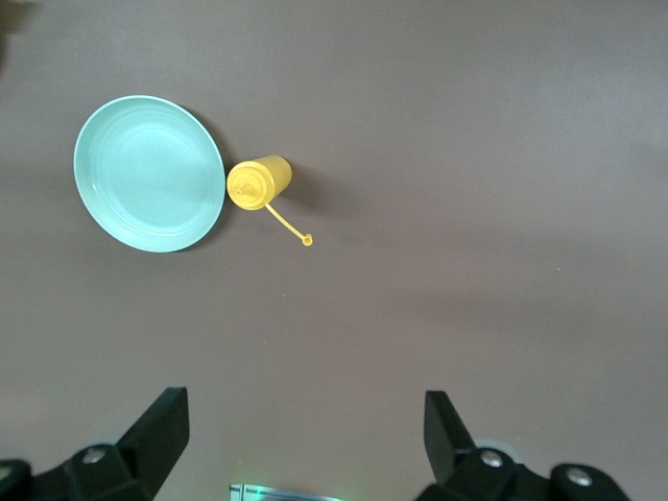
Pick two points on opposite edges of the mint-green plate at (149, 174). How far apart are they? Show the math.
Actual span ≈ 19.9 cm
Edge pixels: (149, 96), (149, 251)
Span in pixels = 251 − 96 = 155 px
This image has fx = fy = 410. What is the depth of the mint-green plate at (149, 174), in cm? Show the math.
Depth = focal length × actual span ÷ span in pixels = 410 × 19.9 ÷ 155 = 52.6 cm
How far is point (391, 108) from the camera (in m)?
0.498
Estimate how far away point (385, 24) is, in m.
0.472
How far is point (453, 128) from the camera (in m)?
0.501
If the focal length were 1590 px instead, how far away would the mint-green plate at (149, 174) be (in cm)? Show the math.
Depth = focal length × actual span ÷ span in pixels = 1590 × 19.9 ÷ 155 = 204.1 cm
